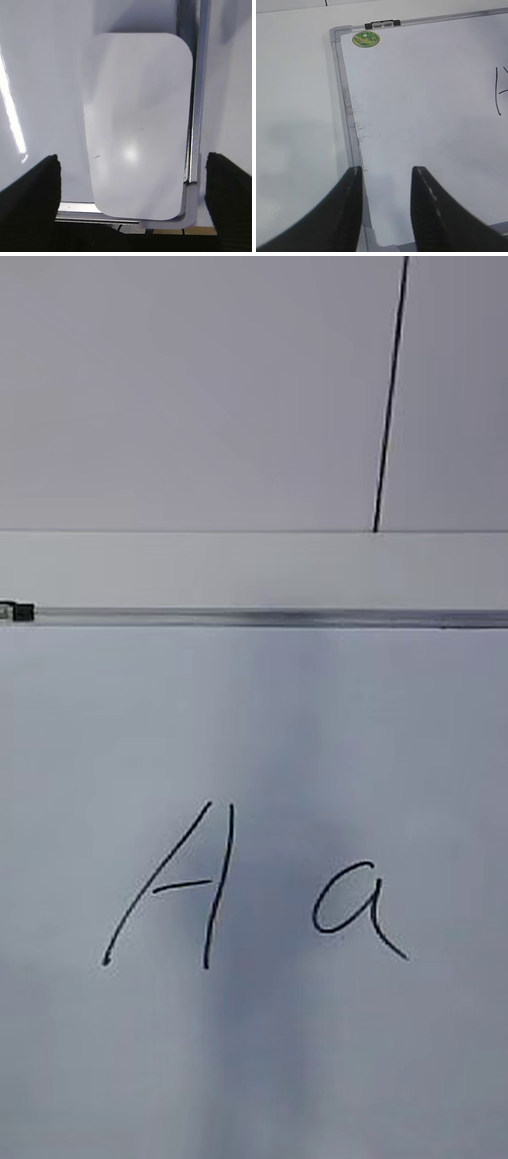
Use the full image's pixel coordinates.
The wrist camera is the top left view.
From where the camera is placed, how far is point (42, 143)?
21.9cm

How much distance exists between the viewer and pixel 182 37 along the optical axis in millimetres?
163

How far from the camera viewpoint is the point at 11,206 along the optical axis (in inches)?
3.14

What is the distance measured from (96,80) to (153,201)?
0.09 metres

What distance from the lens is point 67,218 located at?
23.2 centimetres

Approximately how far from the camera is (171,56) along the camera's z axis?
13.7cm

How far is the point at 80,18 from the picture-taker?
0.17 meters

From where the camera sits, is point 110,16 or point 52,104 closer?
point 110,16

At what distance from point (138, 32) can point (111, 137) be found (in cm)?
7.1

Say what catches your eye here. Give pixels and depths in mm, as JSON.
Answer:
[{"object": "eraser", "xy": [136, 123], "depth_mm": 157}]

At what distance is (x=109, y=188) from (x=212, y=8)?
13.5 cm

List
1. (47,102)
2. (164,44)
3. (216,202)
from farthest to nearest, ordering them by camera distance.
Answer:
(47,102)
(164,44)
(216,202)

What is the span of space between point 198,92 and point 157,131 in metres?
0.04

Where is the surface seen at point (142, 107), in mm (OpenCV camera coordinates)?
(10, -11, 152)

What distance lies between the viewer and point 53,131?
212 millimetres

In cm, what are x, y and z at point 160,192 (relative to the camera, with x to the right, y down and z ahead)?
(2.4, 4.6, 17.9)

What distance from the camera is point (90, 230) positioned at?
0.821 feet

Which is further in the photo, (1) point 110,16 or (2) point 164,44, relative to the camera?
(1) point 110,16
